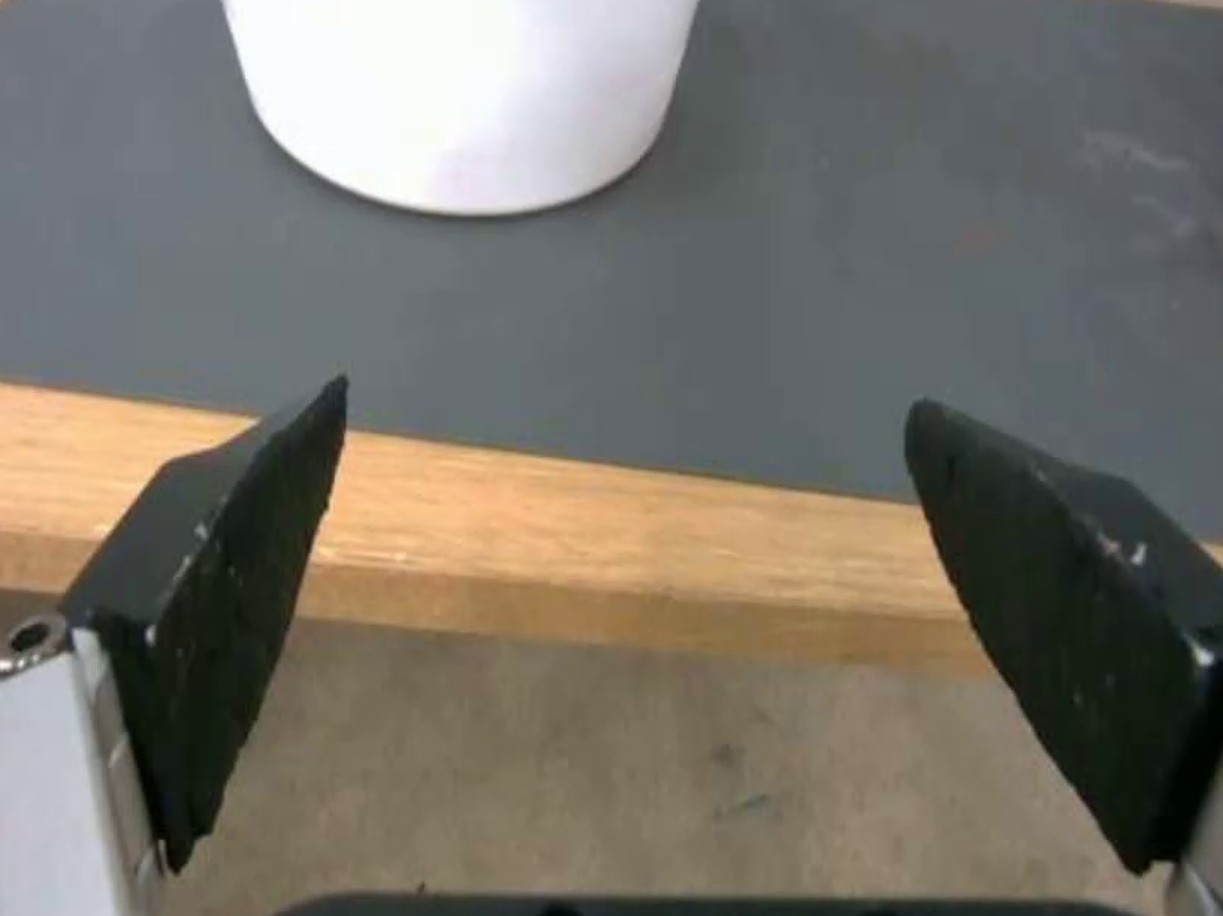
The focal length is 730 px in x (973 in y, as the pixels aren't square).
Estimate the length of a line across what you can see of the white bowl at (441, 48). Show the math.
True span ≈ 17.4 cm
Edge pixels: (236, 48), (684, 48)
Span in the image = 684 - 236 = 448 px
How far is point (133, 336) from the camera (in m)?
0.230
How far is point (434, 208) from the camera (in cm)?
27.6
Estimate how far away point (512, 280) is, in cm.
26.5
